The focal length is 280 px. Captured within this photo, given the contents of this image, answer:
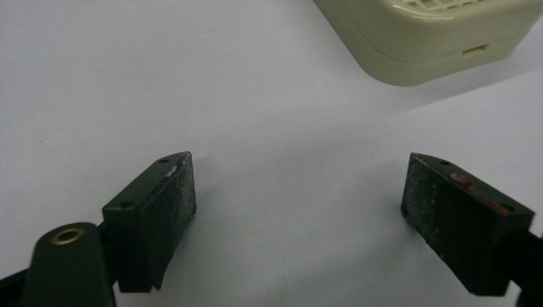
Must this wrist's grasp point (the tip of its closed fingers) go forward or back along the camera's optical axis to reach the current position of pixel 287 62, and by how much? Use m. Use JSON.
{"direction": "forward", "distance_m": 0.025}

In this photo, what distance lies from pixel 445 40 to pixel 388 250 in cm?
8.7

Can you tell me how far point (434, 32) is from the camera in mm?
108

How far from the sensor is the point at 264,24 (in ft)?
0.498

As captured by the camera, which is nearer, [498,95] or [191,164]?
[191,164]

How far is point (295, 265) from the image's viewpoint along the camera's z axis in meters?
0.093

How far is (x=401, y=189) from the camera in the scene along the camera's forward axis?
0.347 feet

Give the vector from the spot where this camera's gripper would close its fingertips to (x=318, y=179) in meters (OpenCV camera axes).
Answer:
(0.008, 0.003, -0.006)

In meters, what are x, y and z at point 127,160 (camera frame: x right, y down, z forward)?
(-0.058, 0.003, 0.112)

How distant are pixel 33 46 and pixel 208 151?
11.6 cm

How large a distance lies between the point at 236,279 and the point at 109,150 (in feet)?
0.242

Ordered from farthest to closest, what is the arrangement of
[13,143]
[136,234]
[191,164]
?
[13,143] → [191,164] → [136,234]

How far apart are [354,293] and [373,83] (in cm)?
9.2

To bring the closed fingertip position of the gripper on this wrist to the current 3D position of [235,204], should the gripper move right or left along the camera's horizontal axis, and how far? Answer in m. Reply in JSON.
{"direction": "left", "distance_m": 0.023}

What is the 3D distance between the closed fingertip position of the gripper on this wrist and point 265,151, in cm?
1.5

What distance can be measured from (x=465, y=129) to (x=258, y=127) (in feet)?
0.292

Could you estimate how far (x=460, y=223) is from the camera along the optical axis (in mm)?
67

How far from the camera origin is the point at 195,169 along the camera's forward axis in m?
0.110

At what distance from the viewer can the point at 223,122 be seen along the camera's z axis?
0.397 ft

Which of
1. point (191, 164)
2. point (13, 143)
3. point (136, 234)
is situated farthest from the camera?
point (13, 143)

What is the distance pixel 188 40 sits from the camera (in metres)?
0.146

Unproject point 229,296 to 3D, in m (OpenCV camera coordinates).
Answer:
(-0.013, 0.046, 0.088)

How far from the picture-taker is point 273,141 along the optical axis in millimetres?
116

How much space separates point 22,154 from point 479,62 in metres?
0.209

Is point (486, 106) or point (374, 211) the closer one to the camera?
point (374, 211)

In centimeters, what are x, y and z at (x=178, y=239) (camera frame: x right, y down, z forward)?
(-2.7, 2.5, 7.9)

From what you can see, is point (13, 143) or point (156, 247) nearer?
point (156, 247)
